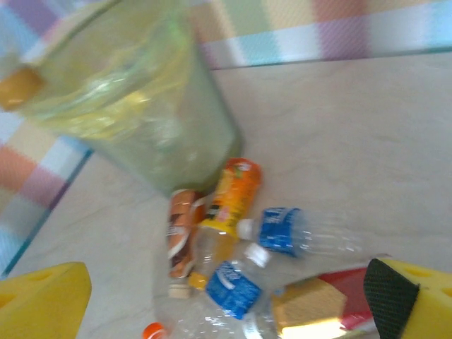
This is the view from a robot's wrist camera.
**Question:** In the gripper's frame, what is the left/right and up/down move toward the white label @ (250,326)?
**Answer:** right: 3 cm, down: 23 cm

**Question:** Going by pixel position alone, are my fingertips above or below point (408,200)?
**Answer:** below

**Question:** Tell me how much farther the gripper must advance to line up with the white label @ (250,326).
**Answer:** 14 cm

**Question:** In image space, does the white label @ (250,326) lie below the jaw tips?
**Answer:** yes

